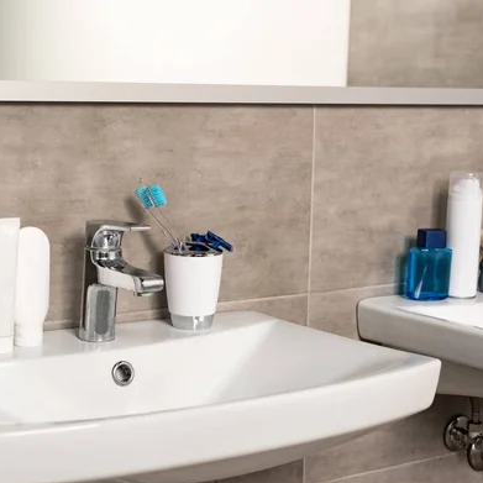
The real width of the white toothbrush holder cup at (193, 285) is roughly 0.08 m.
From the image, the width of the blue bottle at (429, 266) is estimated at 0.06 m.
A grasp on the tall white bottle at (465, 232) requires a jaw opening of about 0.05 m.
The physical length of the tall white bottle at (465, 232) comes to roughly 0.19 m.
